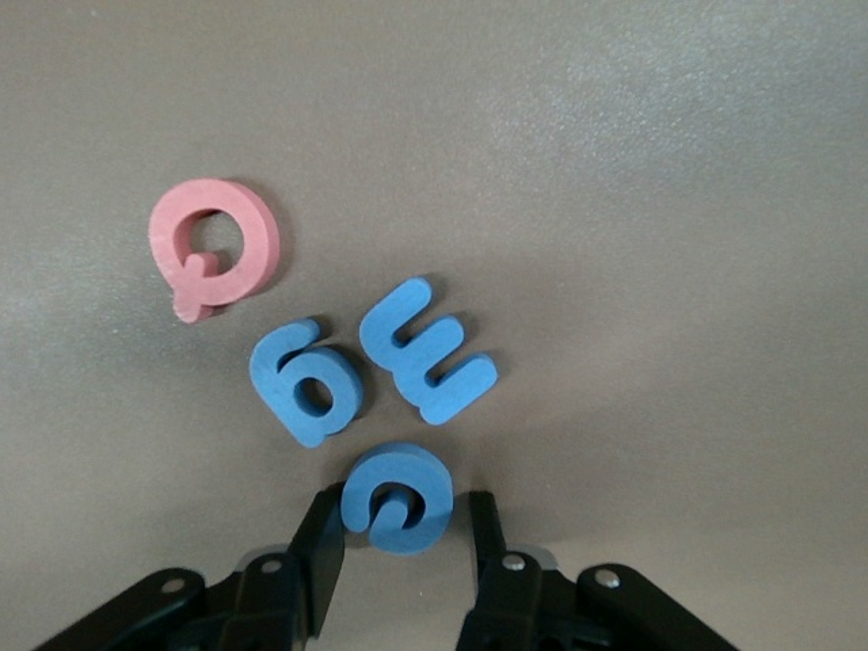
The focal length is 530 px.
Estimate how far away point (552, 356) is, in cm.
14.5
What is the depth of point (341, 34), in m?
0.13
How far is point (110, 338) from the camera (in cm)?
15.0
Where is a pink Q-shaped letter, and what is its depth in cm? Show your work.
Pixel: (191, 274)
Edge pixels: (191, 180), (238, 301)
Size in the image = sqrt((238 - 191)^2 + (301 - 180)^2) = 130 px
Physical size: about 3.2 cm
Distance from the camera = focal length * physical size / size in the image = 530 * 3.2 / 130 = 13.0 cm
